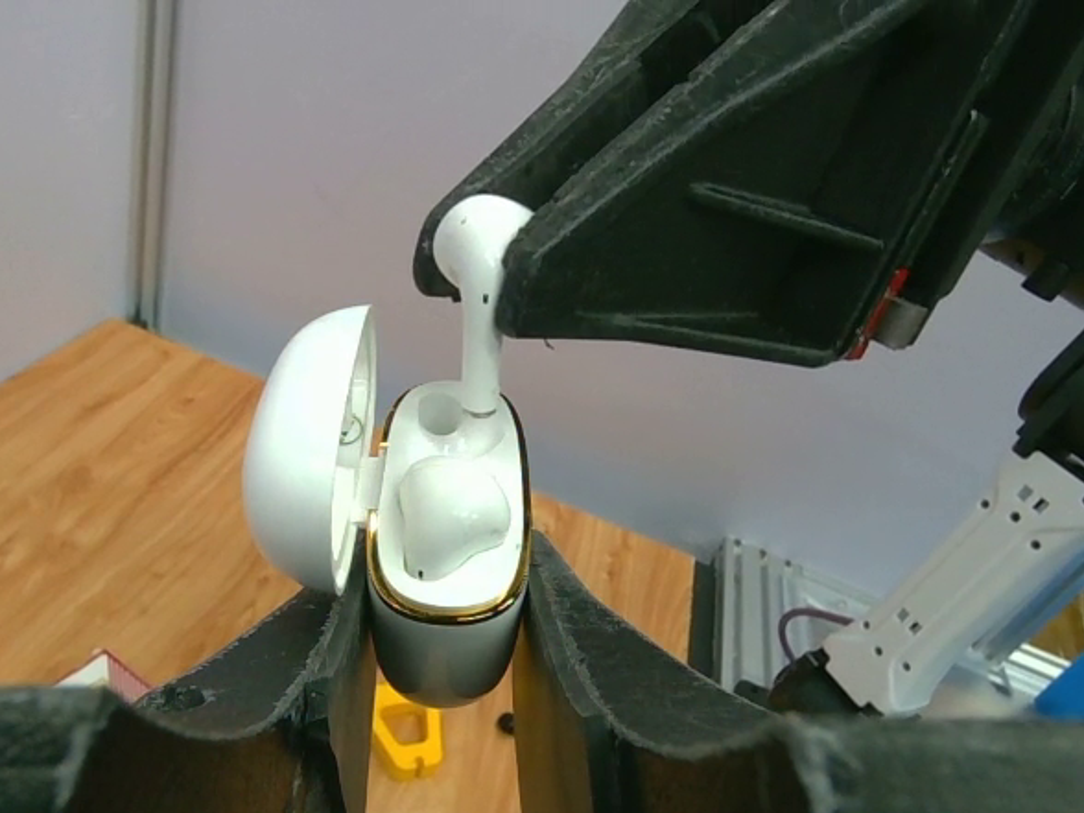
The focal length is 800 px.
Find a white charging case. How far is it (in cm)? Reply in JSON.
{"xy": [325, 483], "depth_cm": 9.9}
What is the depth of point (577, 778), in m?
0.077
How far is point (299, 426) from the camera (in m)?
0.102
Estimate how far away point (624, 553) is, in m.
0.823
